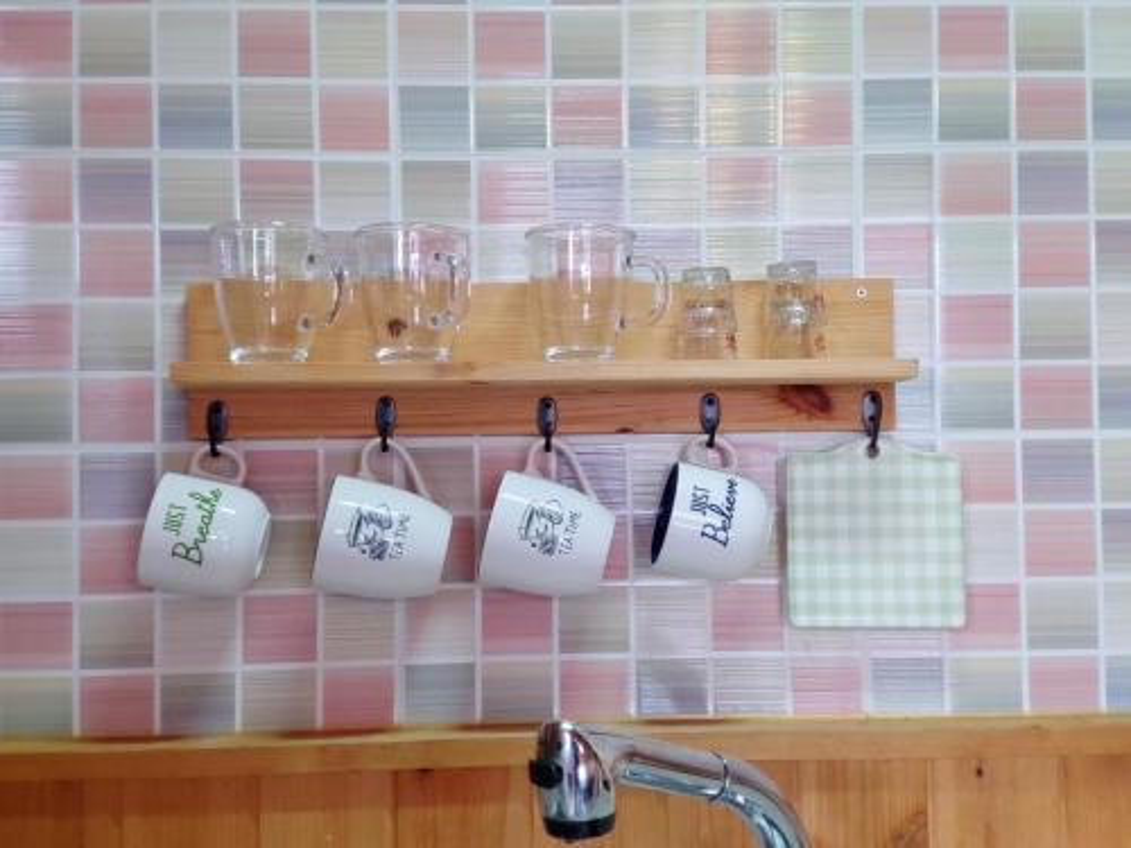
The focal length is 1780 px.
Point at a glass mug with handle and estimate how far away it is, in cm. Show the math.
Position in the image: (274, 288)
Edges: (263, 222), (286, 360)
Span in pixels = √((286 − 263)² + (360 − 222)²) = 140 px
Physical span ≈ 8.9 cm
Distance = focal length × physical span ÷ span in pixels = 1780 × 8.9 ÷ 140 = 113.2 cm
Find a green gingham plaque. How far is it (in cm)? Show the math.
Position in the image: (874, 537)
Edges: (826, 451), (924, 625)
Span in pixels = √((924 − 826)² + (625 − 451)²) = 200 px
Physical span ≈ 13.6 cm
Distance = focal length × physical span ÷ span in pixels = 1780 × 13.6 ÷ 200 = 121.0 cm
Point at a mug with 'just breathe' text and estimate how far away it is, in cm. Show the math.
Position in the image: (204, 530)
Edges: (177, 591), (238, 455)
Span in pixels = √((238 − 177)² + (591 − 455)²) = 149 px
Physical span ≈ 9.6 cm
Distance = focal length × physical span ÷ span in pixels = 1780 × 9.6 ÷ 149 = 114.7 cm
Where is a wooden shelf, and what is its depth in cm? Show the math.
Position in the image: (523, 376)
Edges: (177, 383), (917, 369)
Span in pixels = √((917 − 177)² + (383 − 369)²) = 740 px
Physical span ≈ 49.9 cm
Distance = focal length × physical span ÷ span in pixels = 1780 × 49.9 ÷ 740 = 120.0 cm
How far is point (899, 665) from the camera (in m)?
1.22
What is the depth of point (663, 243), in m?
1.22
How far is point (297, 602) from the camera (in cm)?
120.3
